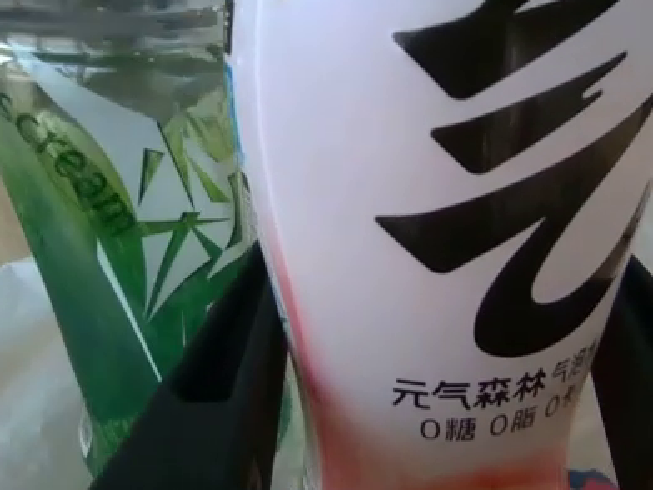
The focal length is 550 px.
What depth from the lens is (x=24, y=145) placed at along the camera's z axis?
112mm

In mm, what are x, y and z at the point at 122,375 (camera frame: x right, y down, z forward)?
(-49, 32, 139)

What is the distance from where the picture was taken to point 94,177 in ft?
0.374

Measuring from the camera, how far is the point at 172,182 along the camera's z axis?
118 millimetres

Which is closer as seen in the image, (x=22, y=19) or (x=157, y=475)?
(x=157, y=475)

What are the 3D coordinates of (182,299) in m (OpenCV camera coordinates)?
(-0.032, 0.013, 0.129)

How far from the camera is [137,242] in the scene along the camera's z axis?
4.77 inches

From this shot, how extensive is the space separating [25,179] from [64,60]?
0.027 meters

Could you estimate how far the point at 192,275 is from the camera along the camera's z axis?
0.127 meters

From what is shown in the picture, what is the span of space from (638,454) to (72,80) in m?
0.118

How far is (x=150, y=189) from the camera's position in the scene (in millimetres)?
117

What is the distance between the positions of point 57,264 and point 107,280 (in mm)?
12

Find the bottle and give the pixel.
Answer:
(463, 175)

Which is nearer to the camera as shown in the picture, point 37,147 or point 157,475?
point 157,475

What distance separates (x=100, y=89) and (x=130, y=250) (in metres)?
0.034

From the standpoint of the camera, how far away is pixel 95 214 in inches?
4.63

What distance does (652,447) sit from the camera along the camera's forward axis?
0.252ft
